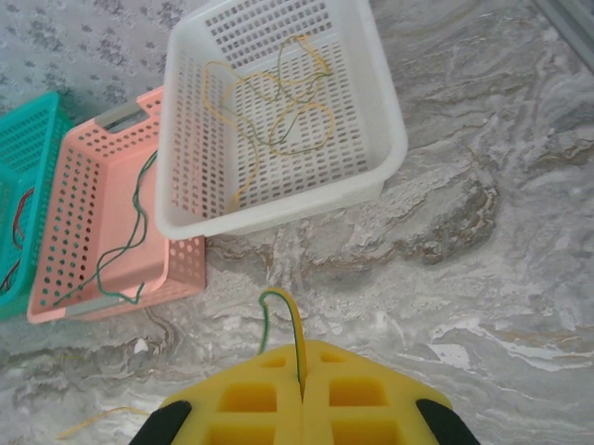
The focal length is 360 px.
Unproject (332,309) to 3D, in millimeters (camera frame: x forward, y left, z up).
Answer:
(379, -36, -90)

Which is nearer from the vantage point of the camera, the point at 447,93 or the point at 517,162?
the point at 517,162

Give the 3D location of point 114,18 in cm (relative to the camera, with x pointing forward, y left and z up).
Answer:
(52.1, 26.7, 29.8)

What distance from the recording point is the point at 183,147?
438 millimetres

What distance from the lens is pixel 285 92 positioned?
0.514m

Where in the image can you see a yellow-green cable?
(297, 338)

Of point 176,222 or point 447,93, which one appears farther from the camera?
point 447,93

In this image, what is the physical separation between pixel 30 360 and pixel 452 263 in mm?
584

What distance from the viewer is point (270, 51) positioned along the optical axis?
0.540 m

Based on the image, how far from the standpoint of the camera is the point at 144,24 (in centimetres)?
53.6

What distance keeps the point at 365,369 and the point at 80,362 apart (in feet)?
1.746

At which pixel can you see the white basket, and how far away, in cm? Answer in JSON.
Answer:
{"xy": [278, 209], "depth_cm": 32.4}

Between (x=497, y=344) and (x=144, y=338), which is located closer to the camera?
(x=497, y=344)

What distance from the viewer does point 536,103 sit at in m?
0.378

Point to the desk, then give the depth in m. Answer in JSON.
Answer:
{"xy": [464, 232], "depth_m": 0.358}

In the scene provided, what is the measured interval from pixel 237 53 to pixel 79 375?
19.75 inches

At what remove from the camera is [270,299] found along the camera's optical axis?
410 mm

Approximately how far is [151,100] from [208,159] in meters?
0.138

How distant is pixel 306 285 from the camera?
40.1cm

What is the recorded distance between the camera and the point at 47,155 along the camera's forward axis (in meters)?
0.511
